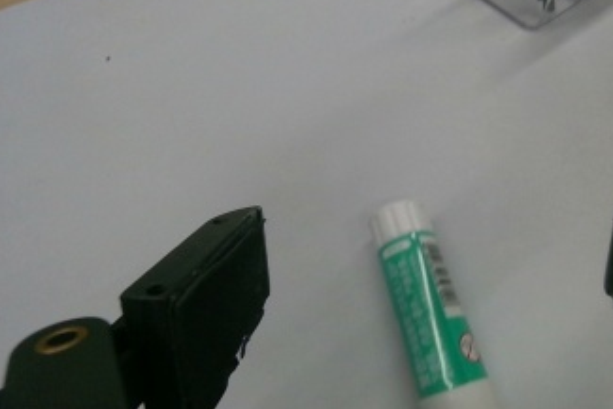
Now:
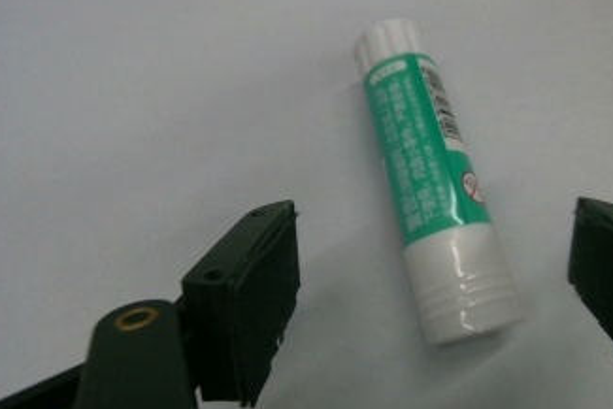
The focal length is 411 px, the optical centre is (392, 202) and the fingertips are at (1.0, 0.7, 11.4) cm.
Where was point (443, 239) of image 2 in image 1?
[442, 401]
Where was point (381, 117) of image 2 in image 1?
[394, 289]
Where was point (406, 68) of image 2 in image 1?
[410, 246]
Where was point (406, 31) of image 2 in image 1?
[408, 209]
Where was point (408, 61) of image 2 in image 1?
[412, 239]
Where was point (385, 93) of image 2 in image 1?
[396, 268]
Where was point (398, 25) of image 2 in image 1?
[403, 205]
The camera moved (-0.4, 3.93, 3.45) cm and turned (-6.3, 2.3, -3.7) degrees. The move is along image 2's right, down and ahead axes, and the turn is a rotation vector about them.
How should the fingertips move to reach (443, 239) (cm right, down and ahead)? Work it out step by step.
Same point in image 1: (442, 401)
Lens distortion: small
With the camera's turn undone = (442, 401) rotated by (6.3, -2.3, 3.7) degrees = (413, 349)
Disparity in y = 349 − 239 = 110 px
Pixels from centre = 349 − 202 = 147 px
Depth = (focal length × move down − pixels from centre × move ahead) / disparity = (411 × 3.93 − 147 × 3.45) / 110 = (1615.23 − 507.15) / 110 = 1108.08 / 110 = 10.1 cm
Right of the camera = (x − centre x) × depth / focal length = (443 − 392) × 10.1 / 411 = 1.3 cm
Down from the camera = (y − centre y) × depth / focal length = (239 − 202) × 10.1 / 411 = 0.9 cm
Offset = (right, down, depth) − fingertips = (1.3, 0.9, 10.1) − (1.0, 0.7, 11.4) = (0.3, 0.2, -1.3) cm
If I closed now, would that point be between the fingertips? yes
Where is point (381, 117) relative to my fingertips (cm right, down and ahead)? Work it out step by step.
Same point in image 1: (394, 289)
Lens distortion: small
With the camera's turn undone = (394, 289) rotated by (6.3, -2.3, 3.7) degrees = (374, 242)
Disparity in y = 242 − 117 = 125 px
Pixels from centre = 242 − 202 = 40 px
Depth = (focal length × move down − pixels from centre × move ahead) / disparity = (411 × 3.93 − 40 × 3.45) / 125 = (1615.23 − 138) / 125 = 1477.23 / 125 = 11.8 cm
Right of the camera = (x − centre x) × depth / focal length = (381 − 392) × 11.8 / 411 = -0.3 cm
Down from the camera = (y − centre y) × depth / focal length = (117 − 202) × 11.8 / 411 = -2.4 cm
Offset = (right, down, depth) − fingertips = (-0.3, -2.4, 11.8) − (1.0, 0.7, 11.4) = (-1.3, -3.1, 0.4) cm
If I closed now, would that point be between the fingertips? no
